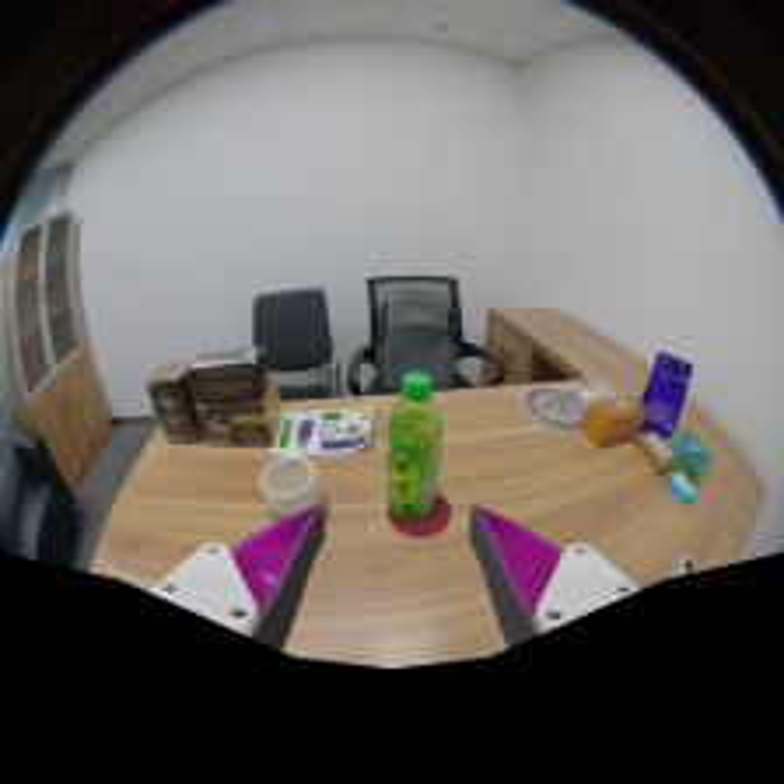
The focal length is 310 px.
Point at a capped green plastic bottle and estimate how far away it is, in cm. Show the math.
Position in the image: (418, 446)
Endpoints: (390, 446), (439, 446)
Size in the image = 439 - 390 = 49 px
Physical size: about 5.5 cm
Distance = focal length * physical size / size in the image = 310 * 5.5 / 49 = 34.8 cm
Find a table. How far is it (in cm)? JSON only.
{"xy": [526, 474], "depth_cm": 45.7}
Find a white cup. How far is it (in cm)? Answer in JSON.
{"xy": [288, 484], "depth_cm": 40.0}
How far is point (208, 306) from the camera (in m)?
1.51
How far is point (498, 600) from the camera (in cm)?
8.3
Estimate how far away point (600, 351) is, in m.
0.94
